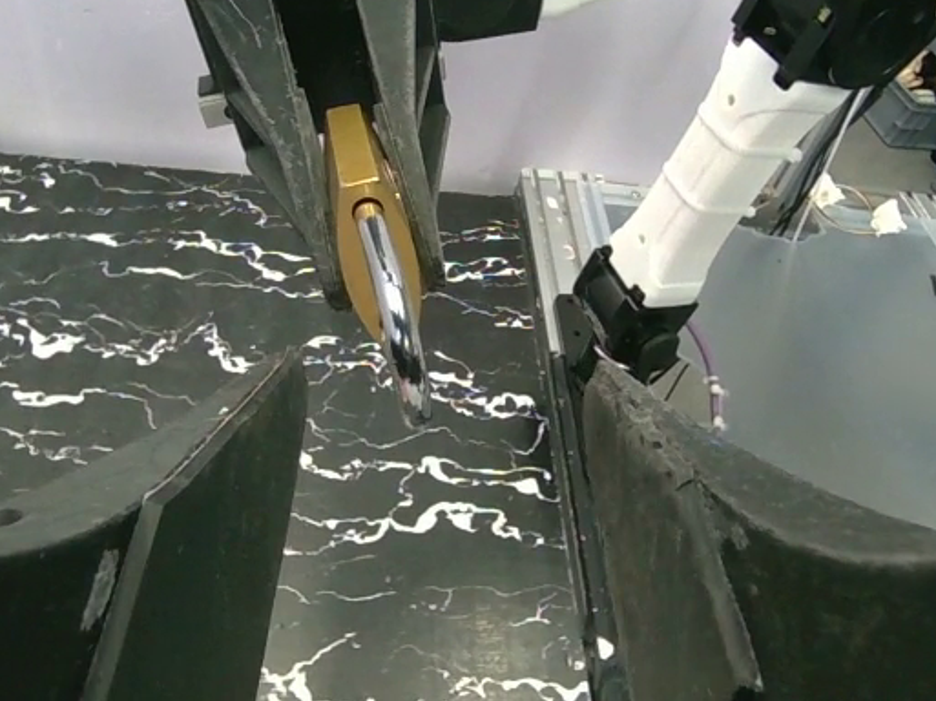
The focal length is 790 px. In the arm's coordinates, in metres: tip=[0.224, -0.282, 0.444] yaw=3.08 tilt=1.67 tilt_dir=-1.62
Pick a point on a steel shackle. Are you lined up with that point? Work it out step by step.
Steel shackle: at (396, 298)
Going straight down, the gripper lands at: (432, 384)
Error right in the image ≈ -0.007 m
Error up in the image ≈ 0.020 m
Image right, in the arm's axes = (cos(yaw), sin(yaw)) = (cos(3.08), sin(3.08)) = (-0.998, 0.062)
Image up, in the arm's axes = (-sin(yaw), cos(yaw)) = (-0.062, -0.998)
Move = error right * image right + error up * image up = -0.007 * (-0.998, 0.062) + 0.020 * (-0.062, -0.998) = (0.006, -0.020) m
Goal = tip + move = (0.224, -0.282) + (0.006, -0.020) = (0.230, -0.302) m
Length of the move = sqrt(0.006^2 + (-0.020)^2) = 0.021 m
Lined up (within 0.02 m)? 0.021 >= 0.02, so no
